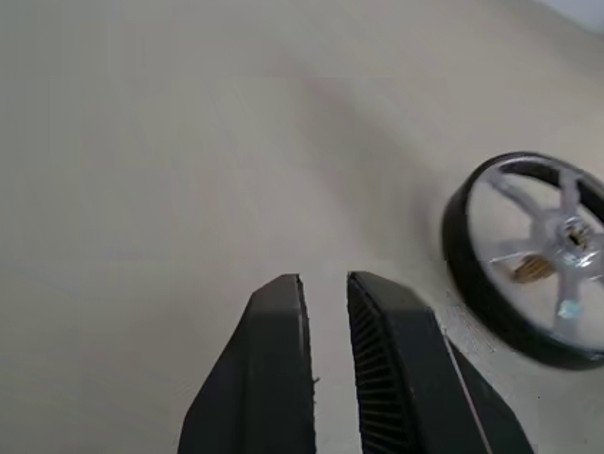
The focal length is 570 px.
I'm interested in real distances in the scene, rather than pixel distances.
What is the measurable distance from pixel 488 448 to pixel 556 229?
158mm

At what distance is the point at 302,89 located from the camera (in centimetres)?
23.4

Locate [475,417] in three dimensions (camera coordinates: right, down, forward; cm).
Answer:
(2.0, 2.1, 6.4)

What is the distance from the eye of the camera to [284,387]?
2.53 inches

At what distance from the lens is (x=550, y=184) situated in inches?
9.03

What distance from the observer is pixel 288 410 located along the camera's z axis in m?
0.062

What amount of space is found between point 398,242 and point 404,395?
140mm

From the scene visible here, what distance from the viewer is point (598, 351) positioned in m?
0.194

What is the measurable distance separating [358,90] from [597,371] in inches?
5.89

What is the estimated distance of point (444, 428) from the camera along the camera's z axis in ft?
0.201

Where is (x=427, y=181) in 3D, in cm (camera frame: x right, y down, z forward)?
(5.1, -1.9, 23.6)

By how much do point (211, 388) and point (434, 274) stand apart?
0.146 m

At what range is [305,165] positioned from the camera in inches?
7.99

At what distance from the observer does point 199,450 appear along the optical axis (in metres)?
0.060

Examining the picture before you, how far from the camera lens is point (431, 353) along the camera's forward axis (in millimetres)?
70

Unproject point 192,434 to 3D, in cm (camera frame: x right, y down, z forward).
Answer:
(-1.2, 2.3, 6.2)
